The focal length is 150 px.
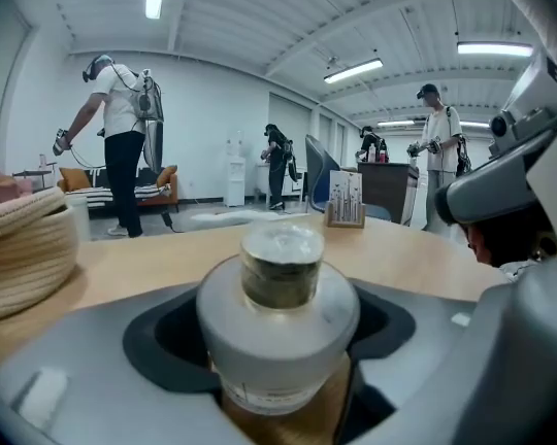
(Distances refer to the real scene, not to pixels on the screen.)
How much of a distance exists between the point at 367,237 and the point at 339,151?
5.123 metres

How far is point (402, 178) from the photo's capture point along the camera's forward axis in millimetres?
1031

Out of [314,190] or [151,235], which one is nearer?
[314,190]

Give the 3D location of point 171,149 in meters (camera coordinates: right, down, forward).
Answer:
(-1.762, -1.161, 2.085)

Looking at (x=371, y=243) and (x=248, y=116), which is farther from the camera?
(x=248, y=116)

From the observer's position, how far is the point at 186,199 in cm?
246.6

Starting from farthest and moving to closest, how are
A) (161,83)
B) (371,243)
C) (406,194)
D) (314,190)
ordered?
(161,83) > (406,194) > (314,190) > (371,243)

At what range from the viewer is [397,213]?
1135mm

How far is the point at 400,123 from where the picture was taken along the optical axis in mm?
3469

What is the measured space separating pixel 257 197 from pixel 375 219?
2845 mm

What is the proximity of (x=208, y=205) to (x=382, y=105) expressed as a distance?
507.1cm

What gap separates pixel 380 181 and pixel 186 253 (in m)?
1.472

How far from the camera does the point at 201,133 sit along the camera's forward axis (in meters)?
2.287

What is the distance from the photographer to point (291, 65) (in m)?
2.191

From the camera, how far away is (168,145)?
6.675 feet

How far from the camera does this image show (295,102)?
10.618 ft

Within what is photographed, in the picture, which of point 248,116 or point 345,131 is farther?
point 345,131

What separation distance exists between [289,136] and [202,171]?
7.401 ft

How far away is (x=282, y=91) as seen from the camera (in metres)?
2.899

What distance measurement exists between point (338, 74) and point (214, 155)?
8.999 ft

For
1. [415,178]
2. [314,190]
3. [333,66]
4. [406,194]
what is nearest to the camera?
[314,190]

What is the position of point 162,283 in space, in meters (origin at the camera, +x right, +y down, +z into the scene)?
(-0.128, 0.071, 0.146)

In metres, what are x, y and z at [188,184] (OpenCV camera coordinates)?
(-1.570, -0.630, 2.421)
